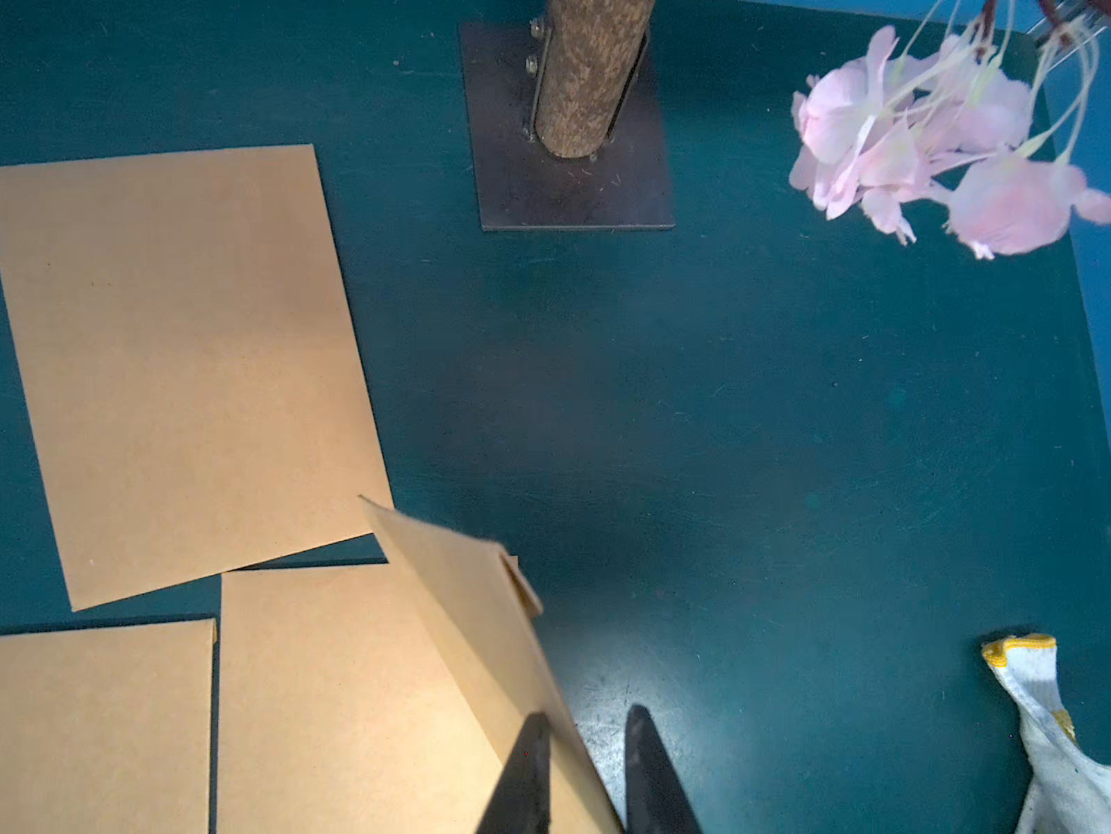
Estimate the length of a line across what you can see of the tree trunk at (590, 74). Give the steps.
Real size: about 5.4 cm
Edge pixels: (538, 62), (629, 84)
Size in pixels = sqrt((629 - 538)^2 + (84 - 62)^2) = 94 px
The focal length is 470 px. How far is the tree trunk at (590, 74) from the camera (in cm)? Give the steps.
Depth = focal length * real size / size in pixels = 470 * 5.4 / 94 = 27.0 cm
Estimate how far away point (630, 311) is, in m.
0.338
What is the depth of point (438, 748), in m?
0.288
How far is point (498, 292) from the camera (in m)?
0.318
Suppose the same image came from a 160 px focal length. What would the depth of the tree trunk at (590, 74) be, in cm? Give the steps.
Depth = focal length * real size / size in pixels = 160 * 5.4 / 94 = 9.2 cm
